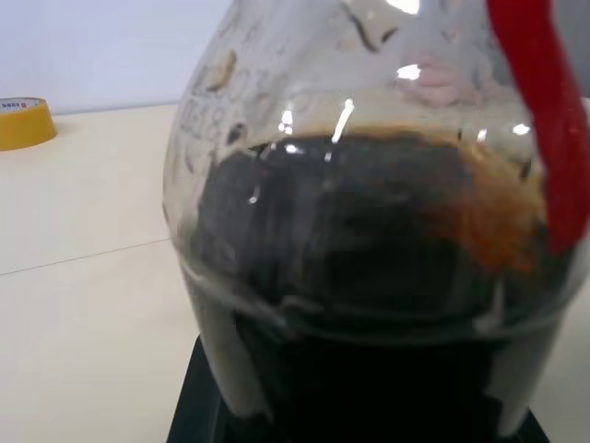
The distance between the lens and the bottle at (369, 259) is 14.3 cm.
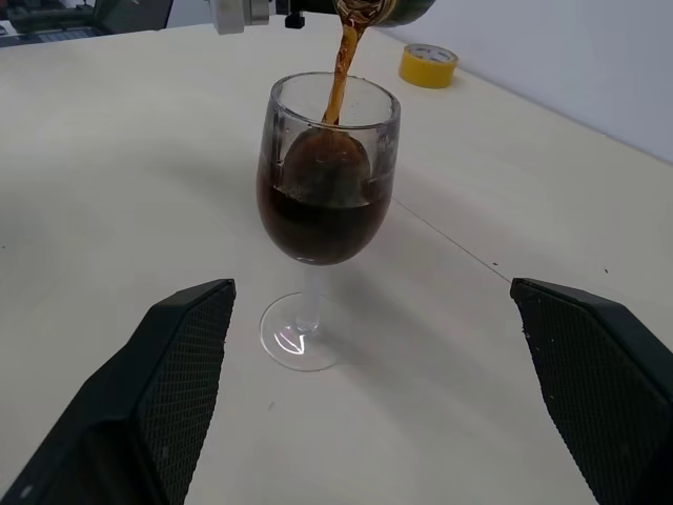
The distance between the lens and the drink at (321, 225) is 19.5 cm.
